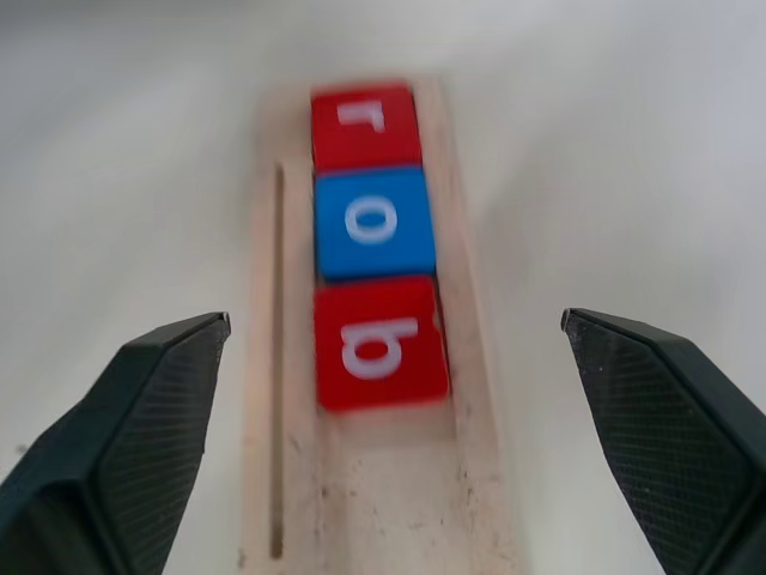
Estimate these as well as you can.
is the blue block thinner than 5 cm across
yes

